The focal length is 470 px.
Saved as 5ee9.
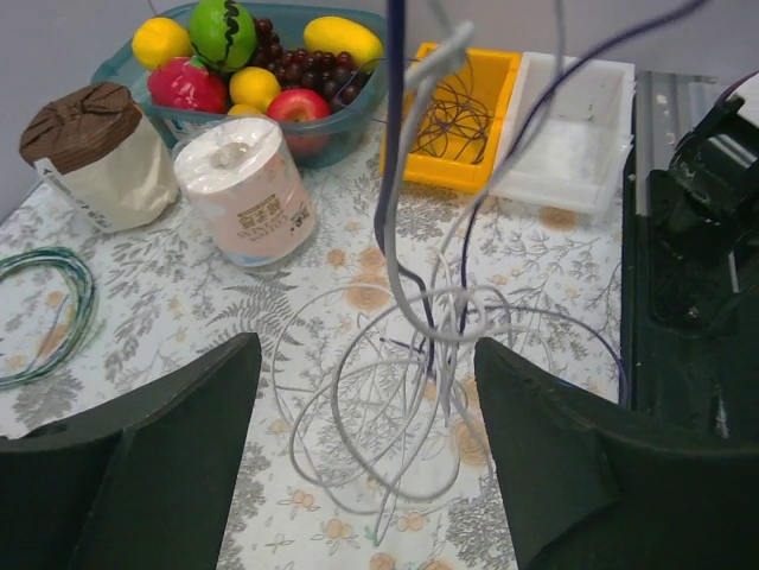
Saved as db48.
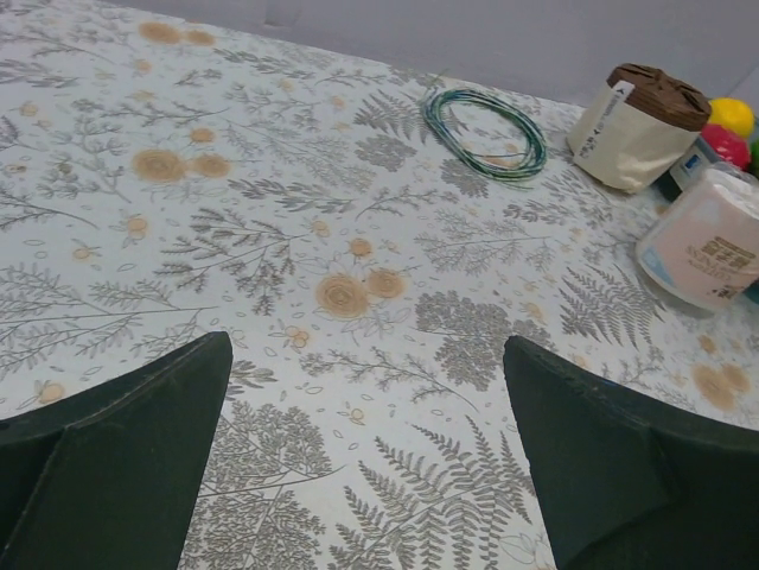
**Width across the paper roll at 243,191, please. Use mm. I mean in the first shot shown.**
99

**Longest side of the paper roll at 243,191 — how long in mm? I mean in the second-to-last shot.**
144

